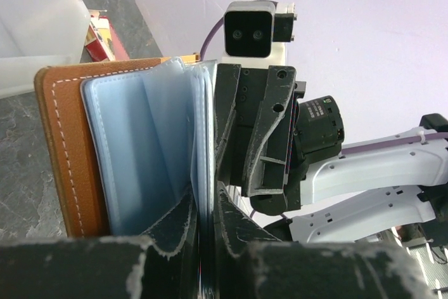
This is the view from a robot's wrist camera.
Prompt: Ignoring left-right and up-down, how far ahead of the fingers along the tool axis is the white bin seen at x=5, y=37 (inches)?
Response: Approximately 6.1 inches.

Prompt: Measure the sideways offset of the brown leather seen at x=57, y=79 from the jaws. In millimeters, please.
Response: Looks like 52 millimeters left.

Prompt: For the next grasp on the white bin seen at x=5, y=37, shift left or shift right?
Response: Left for the white bin seen at x=5, y=37.

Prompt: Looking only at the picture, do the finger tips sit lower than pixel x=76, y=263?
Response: No.

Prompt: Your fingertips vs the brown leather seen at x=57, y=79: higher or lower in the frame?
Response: In the frame, the fingertips appear lower than the brown leather seen at x=57, y=79.

